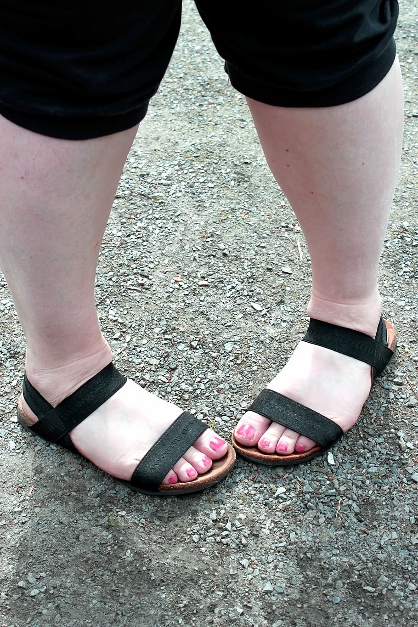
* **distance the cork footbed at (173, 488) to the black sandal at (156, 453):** 39 millimetres
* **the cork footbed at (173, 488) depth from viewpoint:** 894 millimetres
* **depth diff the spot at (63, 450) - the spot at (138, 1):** 248 millimetres
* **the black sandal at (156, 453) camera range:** 899 millimetres
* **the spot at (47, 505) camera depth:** 899 millimetres
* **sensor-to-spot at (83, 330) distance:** 875 millimetres
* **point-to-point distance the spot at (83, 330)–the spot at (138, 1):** 321 millimetres
